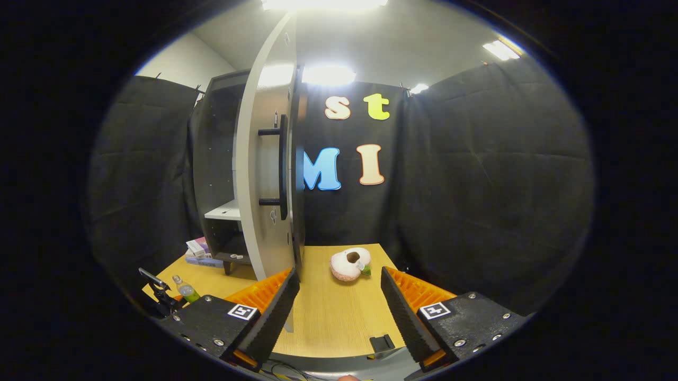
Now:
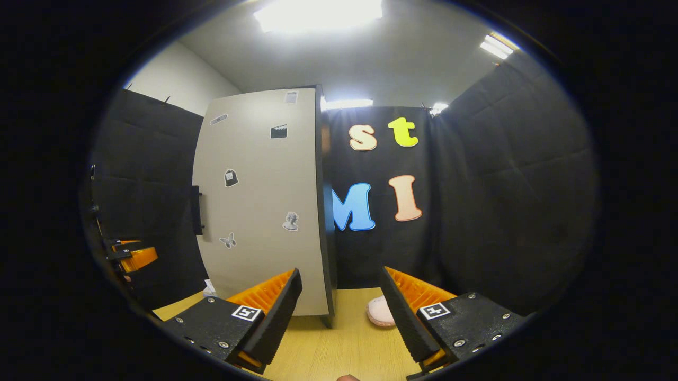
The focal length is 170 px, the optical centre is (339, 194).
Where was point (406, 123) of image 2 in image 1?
[381, 99]
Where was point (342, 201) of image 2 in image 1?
[312, 162]
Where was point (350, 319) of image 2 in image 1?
[316, 274]
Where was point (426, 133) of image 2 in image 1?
[398, 109]
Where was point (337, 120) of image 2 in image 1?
[316, 91]
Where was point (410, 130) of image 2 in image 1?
[383, 105]
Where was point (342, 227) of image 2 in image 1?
[311, 187]
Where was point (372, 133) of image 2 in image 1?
[347, 105]
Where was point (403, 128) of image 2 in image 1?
[378, 103]
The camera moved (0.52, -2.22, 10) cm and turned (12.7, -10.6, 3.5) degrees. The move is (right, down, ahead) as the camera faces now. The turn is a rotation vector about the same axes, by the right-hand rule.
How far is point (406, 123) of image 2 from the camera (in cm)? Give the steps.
Same point in image 1: (381, 99)
Lens distortion: too large to triangulate
Depth ≈ 98.5 cm
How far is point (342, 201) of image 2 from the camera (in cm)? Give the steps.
Same point in image 1: (312, 162)
Lens distortion: small
With the camera's turn undone = (312, 162) rotated by (-12.7, 10.6, -3.5) degrees = (343, 201)
Shift in x = 343 - 342 = 1 px, too small to triangulate
Depth ≈ 93.5 cm
